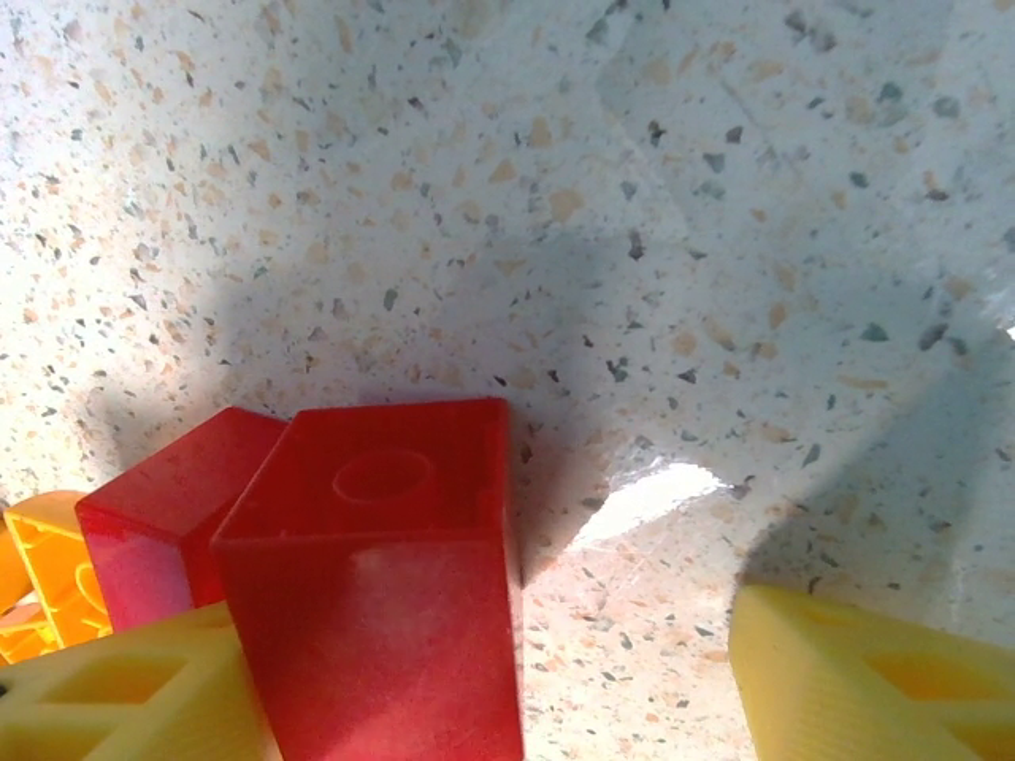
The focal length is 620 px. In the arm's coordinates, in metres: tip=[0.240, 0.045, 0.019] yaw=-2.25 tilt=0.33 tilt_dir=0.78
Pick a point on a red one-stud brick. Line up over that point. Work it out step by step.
Red one-stud brick: at (383, 588)
Going straight down, the gripper lands at: (519, 617)
Error right in the image ≈ -0.007 m
Error up in the image ≈ 0.023 m
Image right, in the arm's axes = (cos(yaw), sin(yaw)) = (cos(-2.25), sin(-2.25)) = (-0.628, -0.778)
Image up, in the arm's axes = (-sin(yaw), cos(yaw)) = (0.778, -0.628)
Move = error right × image right + error up × image up = -0.007 × (-0.628, -0.778) + 0.023 × (0.778, -0.628) = (0.022, -0.009) m
Goal = tip + move = (0.240, 0.045) + (0.022, -0.009) = (0.262, 0.036) m
Distance to move = √(0.022² + (-0.009)²) = 0.024 m
Lined up already (within 0.02 m)? 0.024 ≥ 0.02, so no
